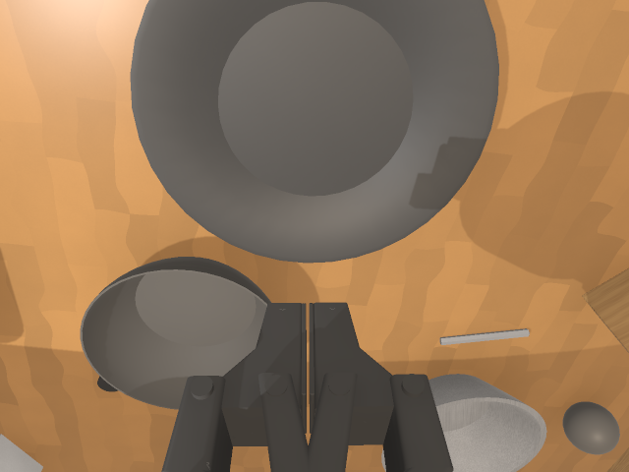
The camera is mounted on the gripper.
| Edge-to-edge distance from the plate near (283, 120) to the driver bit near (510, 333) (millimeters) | 107 mm |
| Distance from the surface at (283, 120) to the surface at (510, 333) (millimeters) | 224 mm |
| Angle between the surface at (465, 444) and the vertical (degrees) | 33 deg |
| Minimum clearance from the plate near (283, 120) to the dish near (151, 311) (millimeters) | 12 mm |
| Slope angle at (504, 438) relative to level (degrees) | 57 deg |
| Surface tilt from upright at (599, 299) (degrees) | 0 deg |
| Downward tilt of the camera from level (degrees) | 56 deg |
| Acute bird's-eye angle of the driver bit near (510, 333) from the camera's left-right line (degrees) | 5 deg |
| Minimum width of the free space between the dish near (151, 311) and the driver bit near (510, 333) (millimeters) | 120 mm |
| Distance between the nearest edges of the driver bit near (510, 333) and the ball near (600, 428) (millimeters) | 98 mm |
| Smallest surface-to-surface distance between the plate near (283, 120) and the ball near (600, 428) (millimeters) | 239 mm |
